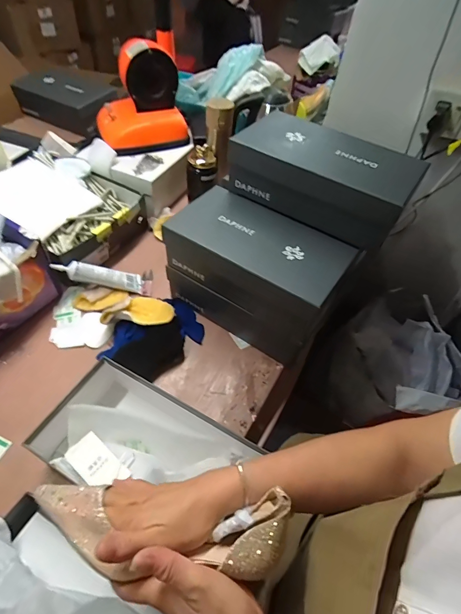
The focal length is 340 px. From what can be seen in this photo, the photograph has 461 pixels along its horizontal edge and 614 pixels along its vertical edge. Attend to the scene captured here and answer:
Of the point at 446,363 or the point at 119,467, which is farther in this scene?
the point at 446,363

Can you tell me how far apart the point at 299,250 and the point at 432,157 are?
0.469 metres

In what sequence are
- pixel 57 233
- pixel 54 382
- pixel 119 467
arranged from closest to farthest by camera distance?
pixel 119 467, pixel 54 382, pixel 57 233

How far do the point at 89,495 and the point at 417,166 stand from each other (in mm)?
677

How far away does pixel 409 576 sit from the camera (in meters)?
0.240

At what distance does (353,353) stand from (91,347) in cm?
54.9

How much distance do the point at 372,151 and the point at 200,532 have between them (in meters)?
0.608

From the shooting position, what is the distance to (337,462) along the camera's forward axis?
33.9cm

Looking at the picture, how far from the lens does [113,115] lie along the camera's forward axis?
0.836 m

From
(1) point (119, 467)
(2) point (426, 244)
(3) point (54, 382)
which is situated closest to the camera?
(1) point (119, 467)

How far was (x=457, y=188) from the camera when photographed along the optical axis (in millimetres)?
825

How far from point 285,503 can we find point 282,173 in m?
0.464

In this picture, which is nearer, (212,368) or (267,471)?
(267,471)

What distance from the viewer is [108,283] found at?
0.690 metres

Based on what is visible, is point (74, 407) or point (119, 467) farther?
point (74, 407)

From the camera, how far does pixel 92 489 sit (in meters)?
0.340

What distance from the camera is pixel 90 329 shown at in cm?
65.6

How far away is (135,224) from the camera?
80.9cm

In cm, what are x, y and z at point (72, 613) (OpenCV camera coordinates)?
(-16.7, 32.4, 36.2)

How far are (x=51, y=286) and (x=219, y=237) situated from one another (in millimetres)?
356

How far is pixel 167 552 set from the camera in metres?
0.271

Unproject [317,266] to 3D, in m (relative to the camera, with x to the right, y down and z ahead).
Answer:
(0.139, -0.065, 0.550)

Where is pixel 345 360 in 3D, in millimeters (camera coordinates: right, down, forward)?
(255, 118, 761)
